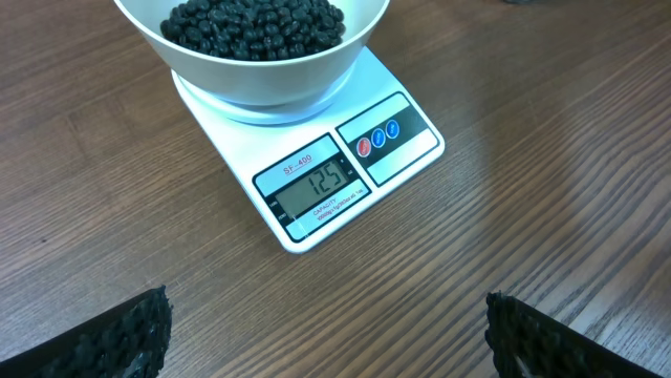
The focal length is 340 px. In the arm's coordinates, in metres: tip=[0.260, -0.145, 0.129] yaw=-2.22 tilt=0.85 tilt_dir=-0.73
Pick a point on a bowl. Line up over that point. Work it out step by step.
Bowl: at (247, 83)
Spot straight below the gripper: (314, 321)
Offset right in the image ≈ -0.043 m
Offset up in the image ≈ 0.119 m
Image right, in the arm's axes = (cos(yaw), sin(yaw)) = (cos(-2.22), sin(-2.22)) = (-0.605, -0.797)
Image up, in the arm's axes = (-sin(yaw), cos(yaw)) = (0.797, -0.605)
Move = offset right · image right + offset up · image up = -0.043 · (-0.605, -0.797) + 0.119 · (0.797, -0.605) = (0.121, -0.038) m
Target = tip + move = (0.260, -0.145) + (0.121, -0.038) = (0.381, -0.183) m
Length of the move = √(0.121² + (-0.038)²) = 0.127 m
Already lined up (within 0.02 m)? 0.127 ≥ 0.02, so no
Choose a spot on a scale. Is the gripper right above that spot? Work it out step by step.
Scale: at (320, 153)
Spot straight below the gripper: (314, 321)
Offset right in the image ≈ 0.000 m
Offset up in the image ≈ 0.114 m
Image right, in the arm's axes = (cos(yaw), sin(yaw)) = (cos(-2.22), sin(-2.22)) = (-0.605, -0.797)
Image up, in the arm's axes = (-sin(yaw), cos(yaw)) = (0.797, -0.605)
Move = offset right · image right + offset up · image up = 0.000 · (-0.605, -0.797) + 0.114 · (0.797, -0.605) = (0.091, -0.069) m
Target = tip + move = (0.260, -0.145) + (0.091, -0.069) = (0.351, -0.214) m
Length of the move = √(0.091² + (-0.069)²) = 0.114 m
Lined up (within 0.02 m)? 0.114 ≥ 0.02, so no
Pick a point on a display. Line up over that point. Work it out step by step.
Display: at (320, 184)
Spot straight below the gripper: (314, 321)
Offset right in the image ≈ 0.001 m
Offset up in the image ≈ 0.091 m
Image right, in the arm's axes = (cos(yaw), sin(yaw)) = (cos(-2.22), sin(-2.22)) = (-0.605, -0.797)
Image up, in the arm's axes = (-sin(yaw), cos(yaw)) = (0.797, -0.605)
Move = offset right · image right + offset up · image up = 0.001 · (-0.605, -0.797) + 0.091 · (0.797, -0.605) = (0.072, -0.056) m
Target = tip + move = (0.260, -0.145) + (0.072, -0.056) = (0.332, -0.201) m
Length of the move = √(0.072² + (-0.056)²) = 0.091 m
Already lined up (within 0.02 m)? 0.091 ≥ 0.02, so no
